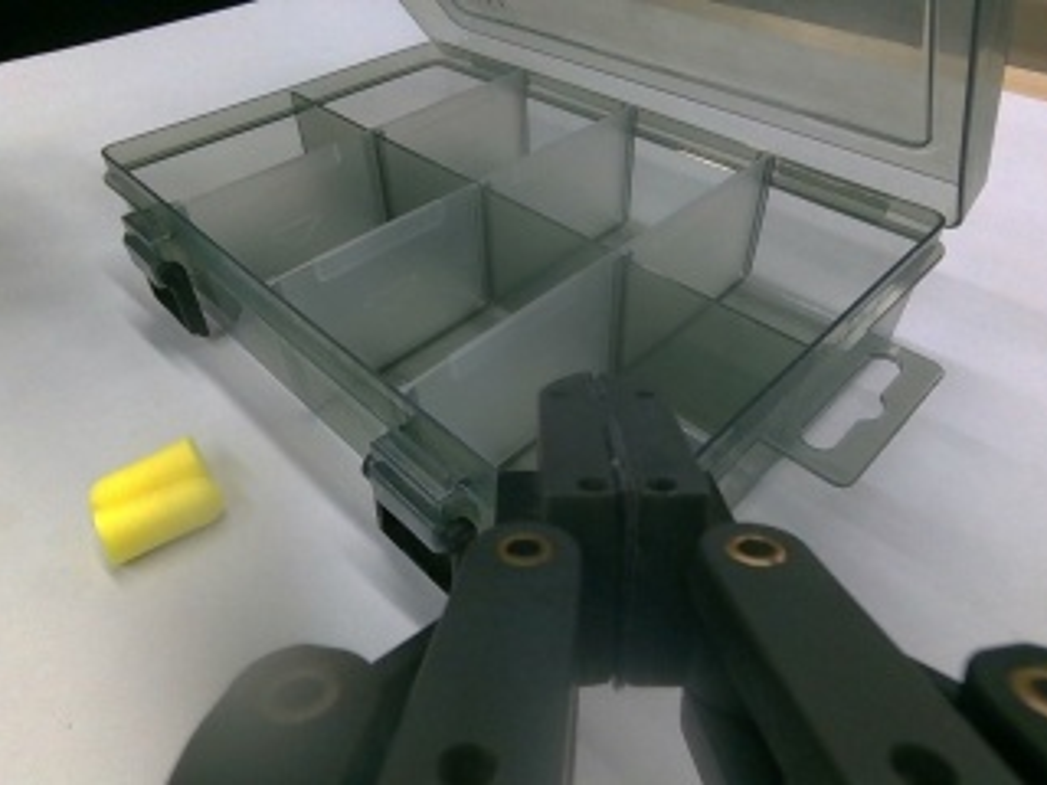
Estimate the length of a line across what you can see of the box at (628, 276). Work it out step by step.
Real span ~ 19.3 cm
Edges: (148, 276), (921, 276)
Span in the image = 921 - 148 = 773 px
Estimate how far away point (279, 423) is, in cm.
18.1
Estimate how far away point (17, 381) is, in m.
0.196
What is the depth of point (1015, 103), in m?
0.308
